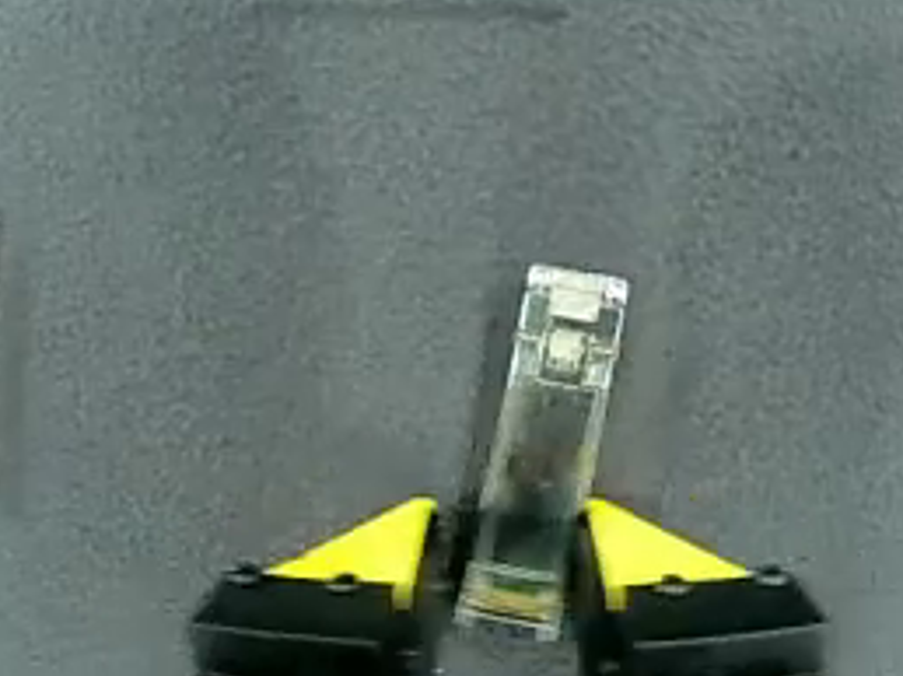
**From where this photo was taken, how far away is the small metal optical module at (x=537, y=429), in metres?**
Maybe 0.103 m.

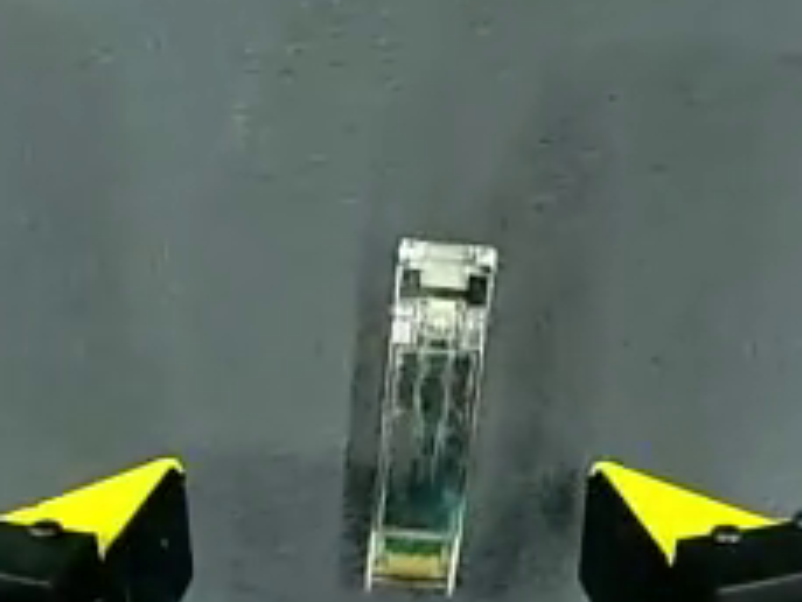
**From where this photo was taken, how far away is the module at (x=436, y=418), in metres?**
Maybe 0.111 m.

